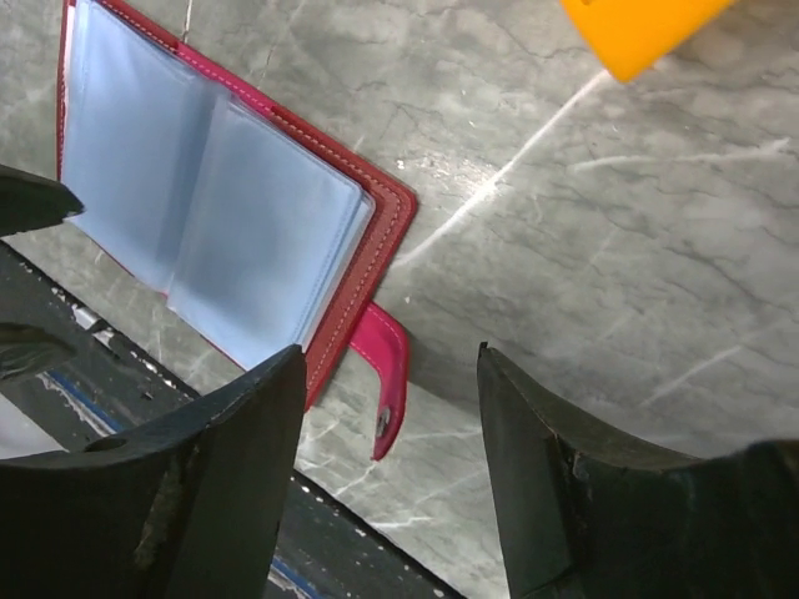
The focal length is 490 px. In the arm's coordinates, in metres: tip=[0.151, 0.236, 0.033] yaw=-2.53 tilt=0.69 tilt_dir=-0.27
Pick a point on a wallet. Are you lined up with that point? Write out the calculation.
Wallet: pixel (265, 230)
Where the gripper would land, going straight down: (422, 332)
Offset right in the picture ≈ -0.059 m
Offset up in the picture ≈ 0.031 m
Picture right, in the arm's axes = (cos(yaw), sin(yaw)) = (cos(-2.53), sin(-2.53)) = (-0.819, -0.574)
Picture up, in the arm's axes = (-sin(yaw), cos(yaw)) = (0.574, -0.819)
Move = offset right × picture right + offset up × picture up = -0.059 × (-0.819, -0.574) + 0.031 × (0.574, -0.819) = (0.066, 0.008) m
Target = tip + move = (0.151, 0.236) + (0.066, 0.008) = (0.217, 0.244) m
Length of the move = √(0.066² + 0.008²) = 0.066 m
Lined up (within 0.02 m)? 0.066 ≥ 0.02, so no
